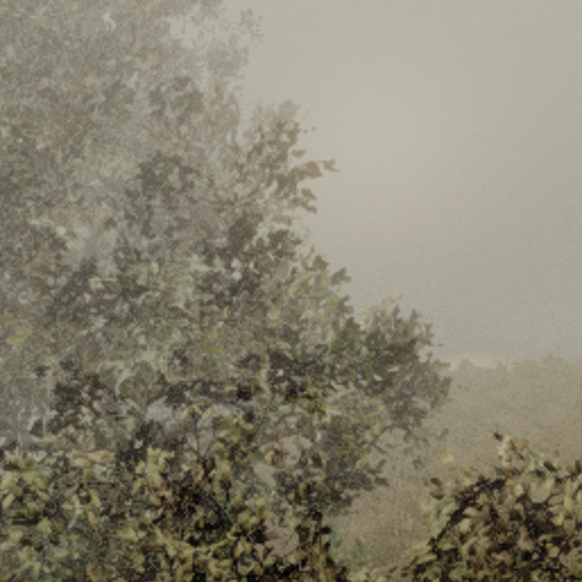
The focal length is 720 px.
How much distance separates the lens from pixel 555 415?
19090 mm

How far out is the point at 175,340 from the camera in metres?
9.47

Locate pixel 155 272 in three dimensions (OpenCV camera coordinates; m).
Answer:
(-1.91, -0.29, 9.88)

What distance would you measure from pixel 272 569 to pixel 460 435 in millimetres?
16384

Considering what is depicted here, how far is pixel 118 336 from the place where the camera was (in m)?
9.73

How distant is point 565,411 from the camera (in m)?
19.6

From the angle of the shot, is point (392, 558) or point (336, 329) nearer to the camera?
point (336, 329)

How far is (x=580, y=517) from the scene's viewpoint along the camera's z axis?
7.39 meters

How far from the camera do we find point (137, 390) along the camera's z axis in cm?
824

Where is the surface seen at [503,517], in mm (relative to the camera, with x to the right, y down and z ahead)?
(2059, 2184, 7648)

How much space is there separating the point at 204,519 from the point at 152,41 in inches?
411

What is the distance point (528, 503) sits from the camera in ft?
27.2

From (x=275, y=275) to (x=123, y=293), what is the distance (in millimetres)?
3372

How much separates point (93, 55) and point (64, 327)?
13.3ft

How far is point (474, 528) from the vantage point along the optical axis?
736 cm

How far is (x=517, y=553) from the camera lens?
786 cm

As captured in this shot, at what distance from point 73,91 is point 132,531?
5302 millimetres
